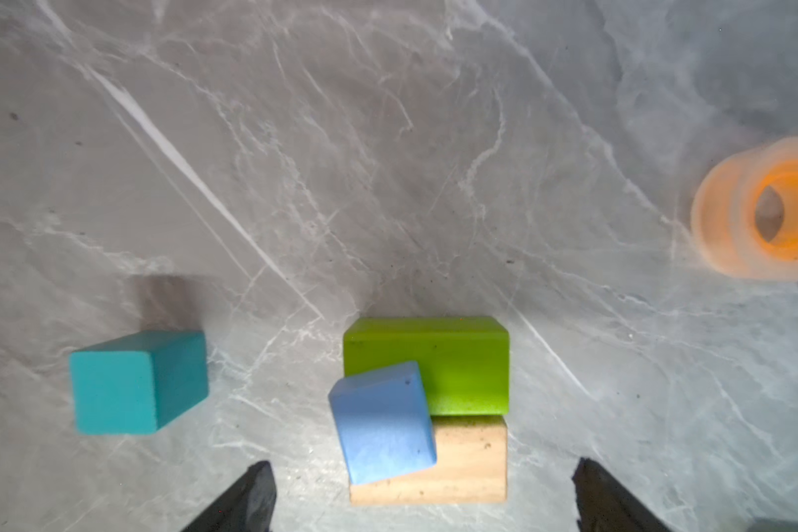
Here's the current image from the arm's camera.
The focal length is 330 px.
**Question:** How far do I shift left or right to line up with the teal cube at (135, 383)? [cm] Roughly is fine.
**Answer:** 10 cm left

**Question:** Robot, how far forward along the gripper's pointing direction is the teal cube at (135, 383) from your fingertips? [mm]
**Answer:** 33 mm

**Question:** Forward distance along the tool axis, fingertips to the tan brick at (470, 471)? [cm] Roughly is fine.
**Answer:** 2 cm

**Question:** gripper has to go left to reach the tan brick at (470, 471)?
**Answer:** no

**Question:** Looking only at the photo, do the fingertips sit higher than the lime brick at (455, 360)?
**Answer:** no

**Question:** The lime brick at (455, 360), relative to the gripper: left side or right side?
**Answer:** right

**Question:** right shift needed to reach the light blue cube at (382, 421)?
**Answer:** no

